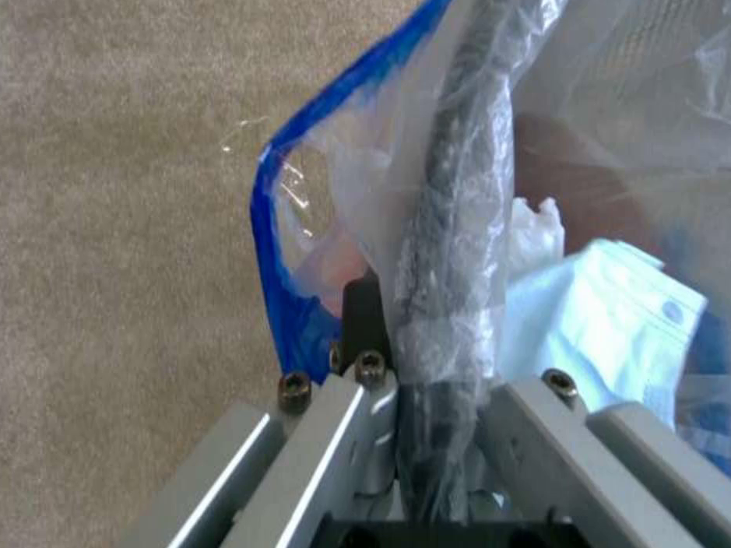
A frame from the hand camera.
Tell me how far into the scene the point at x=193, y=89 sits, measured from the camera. approximately 15.9 inches
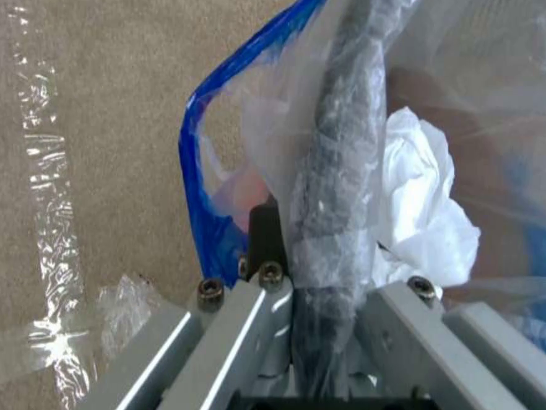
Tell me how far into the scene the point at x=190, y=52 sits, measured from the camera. approximately 16.5 inches
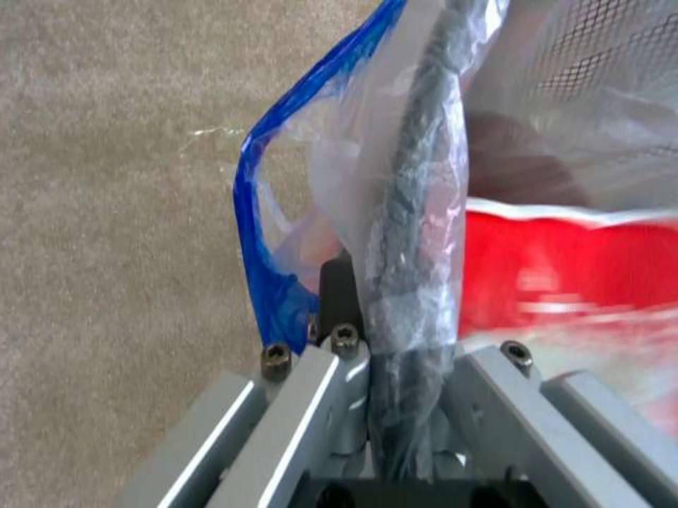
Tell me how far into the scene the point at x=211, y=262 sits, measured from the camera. approximately 16.6 inches
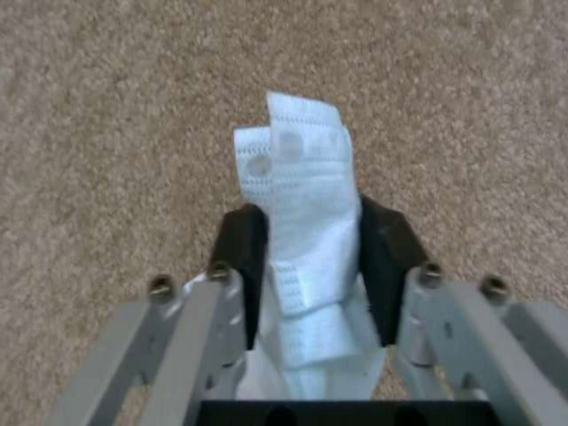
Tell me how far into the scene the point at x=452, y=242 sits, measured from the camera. approximately 5.4 inches
